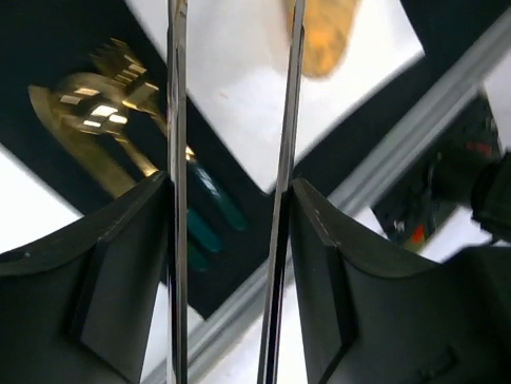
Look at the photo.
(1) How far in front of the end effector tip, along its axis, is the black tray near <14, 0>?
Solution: Still 14.2cm.
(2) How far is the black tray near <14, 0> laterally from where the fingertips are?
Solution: That's 13.7cm to the left.
